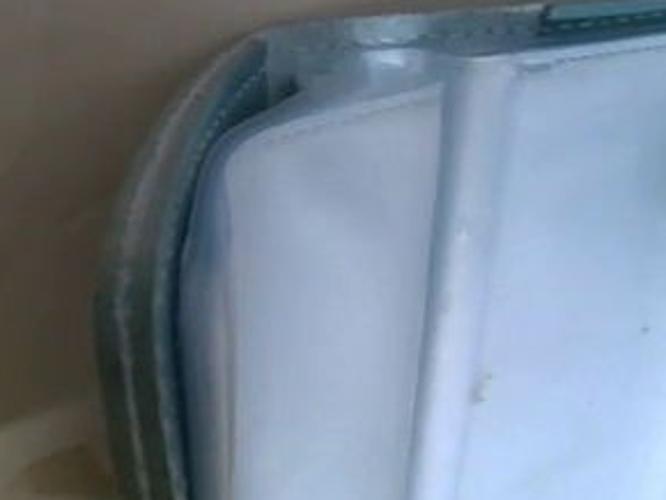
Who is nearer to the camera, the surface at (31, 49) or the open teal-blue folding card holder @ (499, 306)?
the surface at (31, 49)
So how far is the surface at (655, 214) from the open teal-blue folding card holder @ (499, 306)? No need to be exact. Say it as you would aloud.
twenty-six millimetres
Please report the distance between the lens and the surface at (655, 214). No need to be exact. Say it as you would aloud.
one hundred thirty-five millimetres
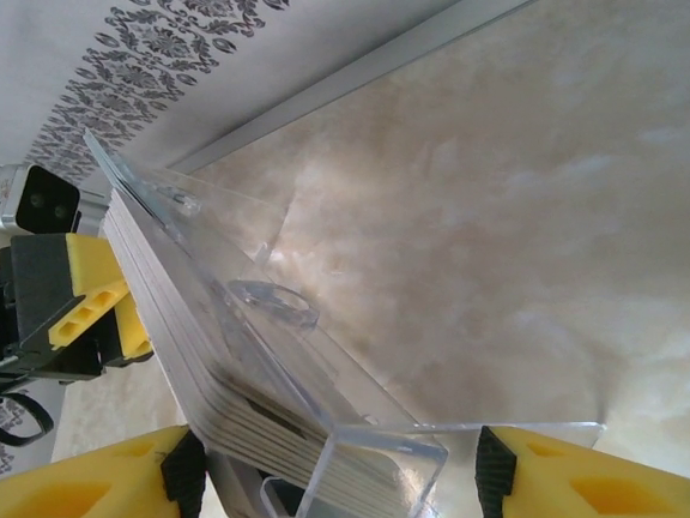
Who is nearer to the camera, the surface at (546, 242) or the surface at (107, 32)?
the surface at (546, 242)
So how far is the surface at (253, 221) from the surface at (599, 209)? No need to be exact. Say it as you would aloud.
two hundred fifteen millimetres
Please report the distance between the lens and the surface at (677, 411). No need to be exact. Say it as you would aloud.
one hundred eighteen millimetres
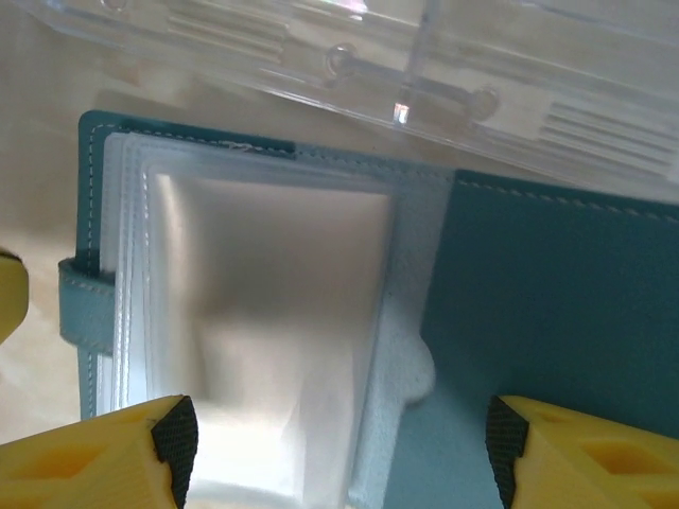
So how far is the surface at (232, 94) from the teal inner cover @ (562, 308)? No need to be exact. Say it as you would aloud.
ninety-eight millimetres
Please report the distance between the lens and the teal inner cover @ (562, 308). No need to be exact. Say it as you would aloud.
ninety-six millimetres
